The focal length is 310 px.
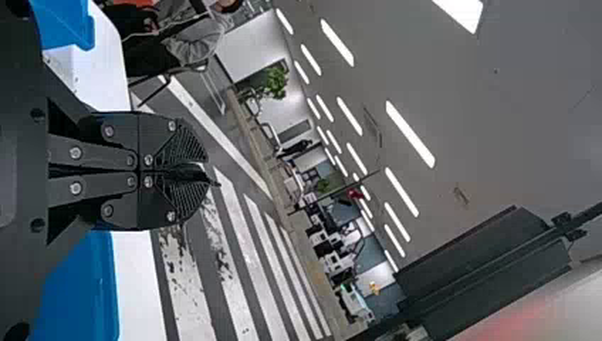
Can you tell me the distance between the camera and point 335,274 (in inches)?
345.21

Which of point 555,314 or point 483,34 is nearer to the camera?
point 555,314

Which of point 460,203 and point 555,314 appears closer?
point 555,314

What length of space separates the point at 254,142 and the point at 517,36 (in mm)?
5731

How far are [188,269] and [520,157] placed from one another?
2.840m

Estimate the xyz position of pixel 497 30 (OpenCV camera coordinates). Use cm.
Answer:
(142.0, -102.7, 226.3)

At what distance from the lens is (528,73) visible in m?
2.178

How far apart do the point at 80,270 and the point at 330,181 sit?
24.983 feet

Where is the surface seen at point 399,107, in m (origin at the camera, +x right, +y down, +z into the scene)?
(1.379, -0.910, 4.528)

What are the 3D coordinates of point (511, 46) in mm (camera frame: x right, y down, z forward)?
(1489, -889, 2209)

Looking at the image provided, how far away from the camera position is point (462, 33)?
262.4cm

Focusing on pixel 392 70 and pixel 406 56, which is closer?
pixel 406 56

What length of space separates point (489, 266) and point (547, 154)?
5.297 feet

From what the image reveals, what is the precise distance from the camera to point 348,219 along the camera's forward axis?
327.18 inches

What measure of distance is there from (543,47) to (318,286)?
19.520 feet

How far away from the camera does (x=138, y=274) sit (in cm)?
43.1

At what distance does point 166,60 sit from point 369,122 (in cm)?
452.6

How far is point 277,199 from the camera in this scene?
709.2cm

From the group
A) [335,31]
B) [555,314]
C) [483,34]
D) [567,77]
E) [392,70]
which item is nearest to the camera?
[555,314]

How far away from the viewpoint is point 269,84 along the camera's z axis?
675.9cm

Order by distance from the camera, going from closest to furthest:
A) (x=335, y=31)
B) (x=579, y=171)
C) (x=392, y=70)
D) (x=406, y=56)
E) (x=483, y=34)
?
(x=579, y=171), (x=483, y=34), (x=406, y=56), (x=392, y=70), (x=335, y=31)

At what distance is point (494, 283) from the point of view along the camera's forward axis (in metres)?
1.346

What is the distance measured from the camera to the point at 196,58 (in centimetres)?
229.8
